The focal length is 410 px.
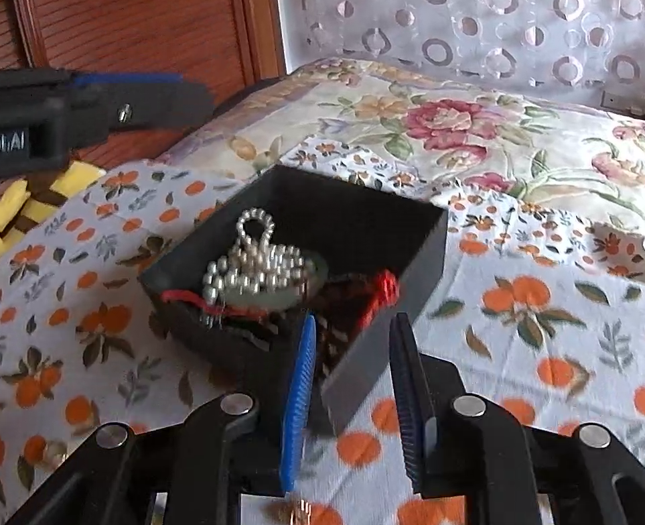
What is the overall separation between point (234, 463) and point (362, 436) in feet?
0.44

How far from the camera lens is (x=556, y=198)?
28.38 inches

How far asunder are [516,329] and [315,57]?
2266 millimetres

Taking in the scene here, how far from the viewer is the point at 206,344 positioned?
20.4 centimetres

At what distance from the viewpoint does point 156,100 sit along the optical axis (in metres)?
0.13

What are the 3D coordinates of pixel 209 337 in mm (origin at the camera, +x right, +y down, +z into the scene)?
(-54, 36, 190)

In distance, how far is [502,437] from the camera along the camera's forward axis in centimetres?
6.6

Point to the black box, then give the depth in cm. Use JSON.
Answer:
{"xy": [425, 252], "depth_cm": 20.6}

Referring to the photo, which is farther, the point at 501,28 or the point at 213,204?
the point at 501,28

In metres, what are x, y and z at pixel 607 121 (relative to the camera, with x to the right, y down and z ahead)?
(0.817, -0.391, 0.925)

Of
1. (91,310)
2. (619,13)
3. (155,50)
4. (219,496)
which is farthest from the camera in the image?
(619,13)

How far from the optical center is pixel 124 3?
0.79 meters

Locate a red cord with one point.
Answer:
(385,289)

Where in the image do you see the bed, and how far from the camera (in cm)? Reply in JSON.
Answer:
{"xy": [489, 135], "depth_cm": 93.5}

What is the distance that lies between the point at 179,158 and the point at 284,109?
0.35 meters

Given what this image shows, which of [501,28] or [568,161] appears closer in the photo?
[568,161]

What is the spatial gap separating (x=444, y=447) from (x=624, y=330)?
0.20 metres

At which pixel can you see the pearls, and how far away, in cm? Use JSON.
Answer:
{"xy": [258, 269], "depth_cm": 24.4}

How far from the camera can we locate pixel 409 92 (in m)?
1.18

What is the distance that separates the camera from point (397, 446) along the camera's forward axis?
0.18 metres

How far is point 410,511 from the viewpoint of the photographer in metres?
0.16

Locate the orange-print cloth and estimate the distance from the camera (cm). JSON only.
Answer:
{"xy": [609, 363], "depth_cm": 18.9}

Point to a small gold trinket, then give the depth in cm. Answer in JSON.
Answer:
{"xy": [299, 513], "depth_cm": 16.4}
